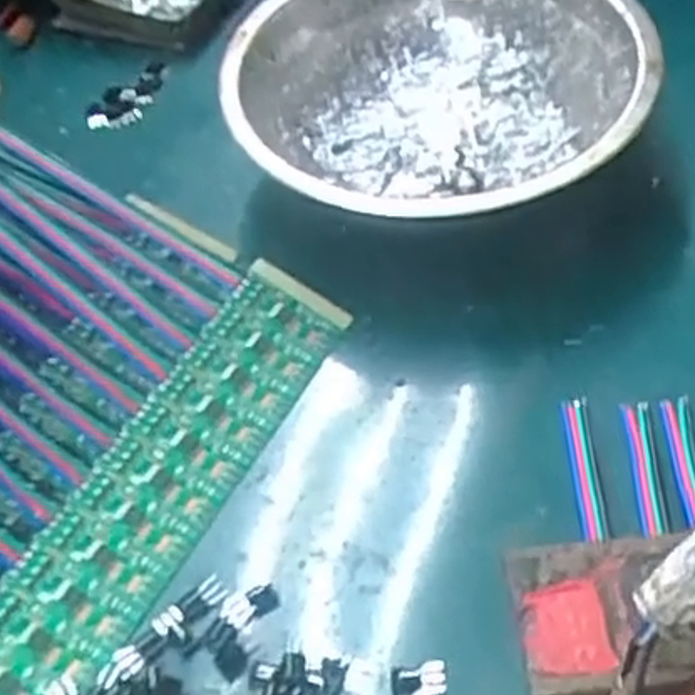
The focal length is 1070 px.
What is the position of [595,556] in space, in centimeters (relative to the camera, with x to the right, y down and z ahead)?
(5.0, 4.2, 21.7)

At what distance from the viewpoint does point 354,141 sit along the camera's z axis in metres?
0.344

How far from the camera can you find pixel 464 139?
12.46 inches

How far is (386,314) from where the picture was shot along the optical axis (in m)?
0.307

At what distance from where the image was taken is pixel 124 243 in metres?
0.303

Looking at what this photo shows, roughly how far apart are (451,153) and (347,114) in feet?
0.176

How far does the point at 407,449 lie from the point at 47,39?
236 millimetres

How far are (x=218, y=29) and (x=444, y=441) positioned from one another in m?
0.194

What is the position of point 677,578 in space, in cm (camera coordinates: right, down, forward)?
(5.6, 3.9, 18.2)

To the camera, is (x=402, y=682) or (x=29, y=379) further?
(x=29, y=379)

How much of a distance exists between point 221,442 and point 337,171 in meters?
0.104

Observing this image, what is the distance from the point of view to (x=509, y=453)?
274 mm

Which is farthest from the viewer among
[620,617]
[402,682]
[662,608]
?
[402,682]

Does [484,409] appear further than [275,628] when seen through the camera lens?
Yes

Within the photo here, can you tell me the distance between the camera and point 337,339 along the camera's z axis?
0.300m

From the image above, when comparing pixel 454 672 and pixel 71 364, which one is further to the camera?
pixel 71 364

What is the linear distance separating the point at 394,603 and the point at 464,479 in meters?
0.037

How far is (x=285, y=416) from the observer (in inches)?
11.29

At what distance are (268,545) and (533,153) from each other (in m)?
0.147

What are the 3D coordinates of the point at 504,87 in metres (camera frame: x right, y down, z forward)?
(0.052, -0.085, 0.349)

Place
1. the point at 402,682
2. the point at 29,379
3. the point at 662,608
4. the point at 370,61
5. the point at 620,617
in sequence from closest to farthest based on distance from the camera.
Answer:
the point at 662,608 → the point at 620,617 → the point at 402,682 → the point at 29,379 → the point at 370,61

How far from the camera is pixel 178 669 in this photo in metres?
0.246

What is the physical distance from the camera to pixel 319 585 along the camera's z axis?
0.844 ft
